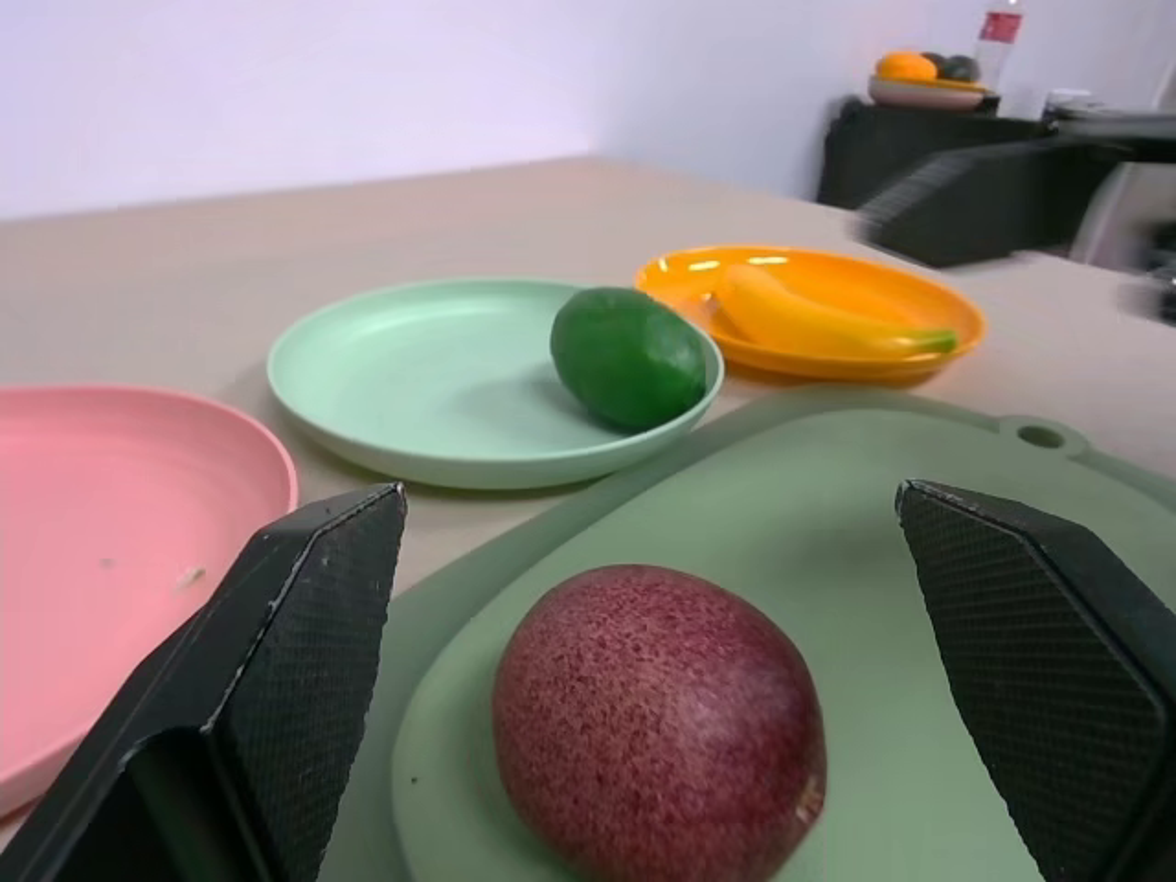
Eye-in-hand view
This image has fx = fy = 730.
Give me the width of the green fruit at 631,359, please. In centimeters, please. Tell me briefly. The width of the green fruit at 631,359 is 7.2 centimeters.
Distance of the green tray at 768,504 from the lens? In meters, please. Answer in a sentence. Looking through the camera, the green tray at 768,504 is about 0.261 meters away.
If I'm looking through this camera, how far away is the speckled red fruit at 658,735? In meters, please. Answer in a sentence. The estimated depth of the speckled red fruit at 658,735 from the camera is 0.117 meters.
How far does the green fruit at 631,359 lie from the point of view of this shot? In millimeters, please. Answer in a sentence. In this image, the depth of the green fruit at 631,359 is roughly 290 millimeters.
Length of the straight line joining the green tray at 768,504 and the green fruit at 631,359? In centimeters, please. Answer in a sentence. Taking depth into account, the green tray at 768,504 and the green fruit at 631,359 are 7.9 centimeters apart.
